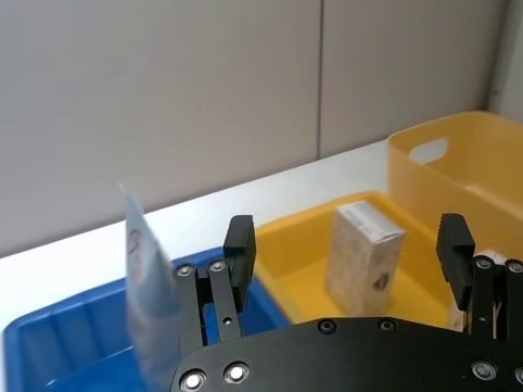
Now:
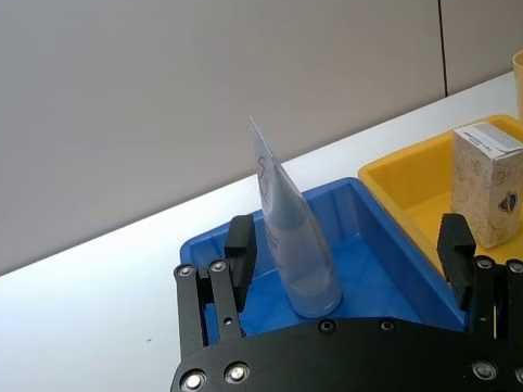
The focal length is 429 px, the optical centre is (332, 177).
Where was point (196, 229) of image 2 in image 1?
[22, 293]
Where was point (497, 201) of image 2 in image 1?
[372, 280]
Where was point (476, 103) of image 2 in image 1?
[345, 170]
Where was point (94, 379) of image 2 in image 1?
out of view
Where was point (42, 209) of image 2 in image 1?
out of view
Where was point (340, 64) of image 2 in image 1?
[219, 119]
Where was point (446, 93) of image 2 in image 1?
[317, 157]
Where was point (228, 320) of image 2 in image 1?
on the gripper
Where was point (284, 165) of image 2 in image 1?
[144, 219]
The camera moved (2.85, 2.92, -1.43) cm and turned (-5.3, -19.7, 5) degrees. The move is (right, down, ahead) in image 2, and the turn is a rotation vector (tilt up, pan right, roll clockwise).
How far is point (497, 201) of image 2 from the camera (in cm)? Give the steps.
Match in image 1: (372, 280)
Lens distortion: small
Without the rotation = (372, 280) rotated by (5.3, 19.7, -5) degrees = (538, 236)
Disparity in x = 538 - 497 = 41 px
Pixels from centre = 538 - 332 = 206 px
Depth = (focal length * move right - pixels from centre * move ahead) / disparity = (429 * 2.85 - 206 * (-1.43)) / 41 = (1222.65 - (-294.58)) / 41 = 1517.23 / 41 = 37.0 cm
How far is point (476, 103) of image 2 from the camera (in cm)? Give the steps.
Match in image 1: (345, 170)
Lens distortion: small
Without the rotation = (345, 170) rotated by (5.3, 19.7, -5) degrees = (498, 120)
Disparity in x = 498 - 476 = 22 px
Pixels from centre = 498 - 332 = 166 px
Depth = (focal length * move right - pixels from centre * move ahead) / disparity = (429 * 2.85 - 166 * (-1.43)) / 22 = (1222.65 - (-237.38)) / 22 = 1460.03 / 22 = 66.4 cm
